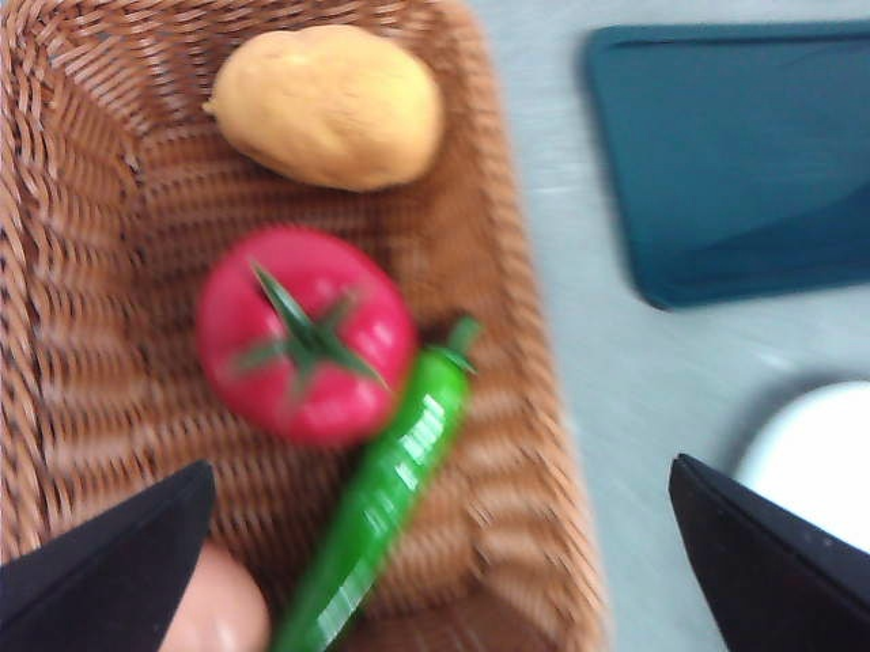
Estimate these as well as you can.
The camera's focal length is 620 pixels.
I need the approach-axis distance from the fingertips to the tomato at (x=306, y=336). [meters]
Something like 0.095 m.
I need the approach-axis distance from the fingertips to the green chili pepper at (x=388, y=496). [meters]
Something like 0.101 m.
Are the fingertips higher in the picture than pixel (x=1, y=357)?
No.
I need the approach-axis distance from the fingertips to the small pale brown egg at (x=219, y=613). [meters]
Something like 0.066 m.
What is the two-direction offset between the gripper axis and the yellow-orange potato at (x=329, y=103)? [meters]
Move 0.046 m to the left and 0.068 m up.
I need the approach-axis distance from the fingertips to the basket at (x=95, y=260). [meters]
Something like 0.140 m.
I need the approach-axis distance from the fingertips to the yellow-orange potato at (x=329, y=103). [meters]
Something like 0.153 m.
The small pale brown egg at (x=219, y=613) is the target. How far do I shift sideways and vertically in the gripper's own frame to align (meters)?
In the tool frame, pointing the fingers straight at the small pale brown egg at (x=219, y=613) calls for a shift of 0.081 m to the left and 0.101 m down.
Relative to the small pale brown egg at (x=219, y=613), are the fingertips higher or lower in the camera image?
The fingertips are higher in the camera image.
